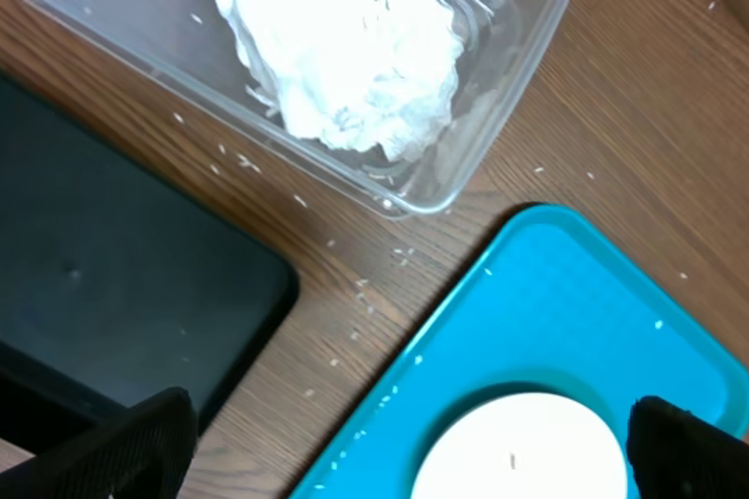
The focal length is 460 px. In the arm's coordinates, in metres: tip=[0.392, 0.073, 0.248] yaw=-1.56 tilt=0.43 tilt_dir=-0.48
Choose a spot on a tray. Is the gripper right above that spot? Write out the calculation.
Tray: at (556, 322)
Where the gripper would land: (340, 271)
Error right in the picture ≈ 0.179 m
Error up in the picture ≈ -0.045 m
Picture right, in the arm's axes = (cos(yaw), sin(yaw)) = (cos(-1.56), sin(-1.56)) = (0.011, -1.000)
Picture up, in the arm's axes = (-sin(yaw), cos(yaw)) = (1.000, 0.011)
Move = error right * picture right + error up * picture up = 0.179 * (0.011, -1.000) + (-0.045) * (1.000, 0.011) = (-0.043, -0.179) m
Goal = tip + move = (0.392, 0.073) + (-0.043, -0.179) = (0.349, -0.106) m
Length of the move = sqrt((-0.043)^2 + (-0.179)^2) = 0.184 m
Lined up (within 0.02 m)? 0.184 >= 0.02, so no
